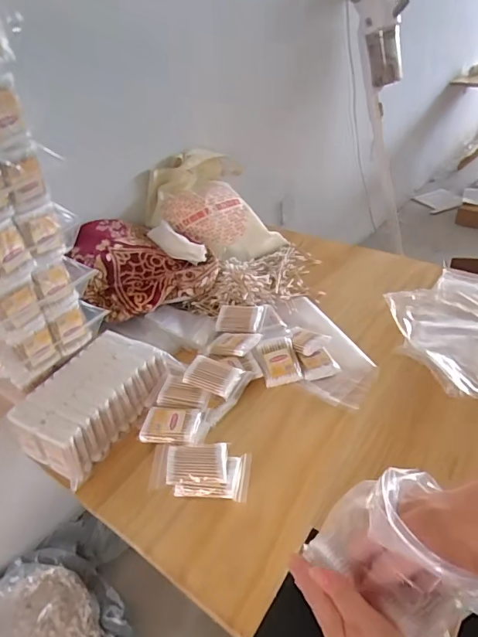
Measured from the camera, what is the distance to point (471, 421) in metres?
0.610

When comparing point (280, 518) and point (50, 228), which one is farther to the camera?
point (50, 228)

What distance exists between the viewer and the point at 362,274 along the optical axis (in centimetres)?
96.0

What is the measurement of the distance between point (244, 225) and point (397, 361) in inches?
17.34

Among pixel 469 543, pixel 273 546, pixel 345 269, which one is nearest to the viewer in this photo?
pixel 469 543

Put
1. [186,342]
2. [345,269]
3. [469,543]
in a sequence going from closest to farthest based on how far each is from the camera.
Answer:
1. [469,543]
2. [186,342]
3. [345,269]

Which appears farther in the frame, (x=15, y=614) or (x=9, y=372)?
(x=15, y=614)

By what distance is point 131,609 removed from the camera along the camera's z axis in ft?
3.074

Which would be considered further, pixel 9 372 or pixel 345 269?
pixel 345 269

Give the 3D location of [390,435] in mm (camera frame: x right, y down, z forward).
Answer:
(207, 160, 614)

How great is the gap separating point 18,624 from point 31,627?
0.083 ft

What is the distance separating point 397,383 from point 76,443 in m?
0.459

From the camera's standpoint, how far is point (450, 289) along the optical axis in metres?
0.858

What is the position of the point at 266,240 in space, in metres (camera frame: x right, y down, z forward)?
(0.061, -0.176, 1.006)

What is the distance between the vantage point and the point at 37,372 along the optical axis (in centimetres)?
64.4

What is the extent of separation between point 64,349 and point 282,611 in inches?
17.73

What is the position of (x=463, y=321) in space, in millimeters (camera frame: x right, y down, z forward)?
(388, 5, 777)

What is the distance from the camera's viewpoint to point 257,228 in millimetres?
984

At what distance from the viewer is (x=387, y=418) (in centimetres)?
62.9

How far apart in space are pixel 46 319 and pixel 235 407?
0.295 m

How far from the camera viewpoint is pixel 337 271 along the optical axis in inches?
37.89

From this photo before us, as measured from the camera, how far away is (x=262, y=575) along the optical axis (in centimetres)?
47.6

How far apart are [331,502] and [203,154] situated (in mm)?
791
